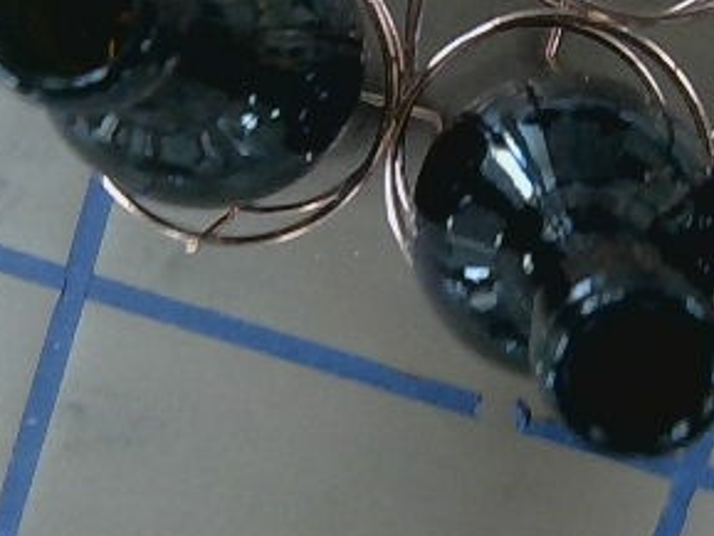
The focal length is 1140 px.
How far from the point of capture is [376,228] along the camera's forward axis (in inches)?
16.44

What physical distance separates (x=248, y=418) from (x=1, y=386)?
0.302 feet

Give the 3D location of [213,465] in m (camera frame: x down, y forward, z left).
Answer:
(0.074, 0.441, 0.053)

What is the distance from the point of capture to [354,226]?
0.418 meters

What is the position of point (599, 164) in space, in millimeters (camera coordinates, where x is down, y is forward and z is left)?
(-21, 233, -50)

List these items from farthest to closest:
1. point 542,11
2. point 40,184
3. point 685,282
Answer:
1. point 40,184
2. point 542,11
3. point 685,282

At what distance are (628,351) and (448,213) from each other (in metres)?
0.095

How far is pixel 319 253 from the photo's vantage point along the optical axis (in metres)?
0.421

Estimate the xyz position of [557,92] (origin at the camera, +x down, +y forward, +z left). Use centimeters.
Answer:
(-3.9, 24.8, -4.4)

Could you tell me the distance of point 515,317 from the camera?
24.1 cm

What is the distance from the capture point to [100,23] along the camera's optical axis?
0.507 feet

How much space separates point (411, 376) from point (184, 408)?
0.281 ft

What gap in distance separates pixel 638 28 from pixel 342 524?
21.5 cm

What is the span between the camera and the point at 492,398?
427 mm

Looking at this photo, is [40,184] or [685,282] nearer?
[685,282]

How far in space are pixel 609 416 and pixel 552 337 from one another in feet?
0.046

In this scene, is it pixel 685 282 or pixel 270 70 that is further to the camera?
pixel 270 70

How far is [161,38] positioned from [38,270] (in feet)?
0.943

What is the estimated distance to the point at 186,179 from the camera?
24.6 cm

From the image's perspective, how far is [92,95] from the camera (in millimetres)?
157

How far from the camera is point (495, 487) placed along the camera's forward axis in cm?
43.4

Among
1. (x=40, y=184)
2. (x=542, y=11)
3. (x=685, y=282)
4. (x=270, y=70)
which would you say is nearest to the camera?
(x=685, y=282)

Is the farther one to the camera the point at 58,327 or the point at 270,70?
the point at 58,327
